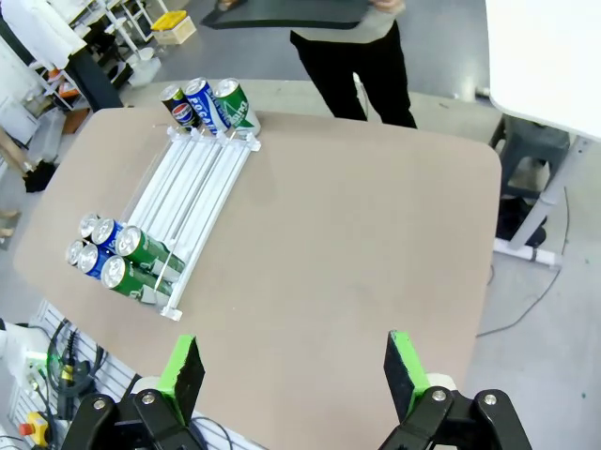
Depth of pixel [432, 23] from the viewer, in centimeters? Close to 205.2 cm.
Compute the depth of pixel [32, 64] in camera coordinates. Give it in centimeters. About 235.0 cm.
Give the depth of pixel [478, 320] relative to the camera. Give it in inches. 17.1 in from the camera.
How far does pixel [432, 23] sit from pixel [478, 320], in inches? ~95.7 in
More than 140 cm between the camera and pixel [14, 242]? Yes
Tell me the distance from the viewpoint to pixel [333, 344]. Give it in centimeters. 47.7 cm or so.
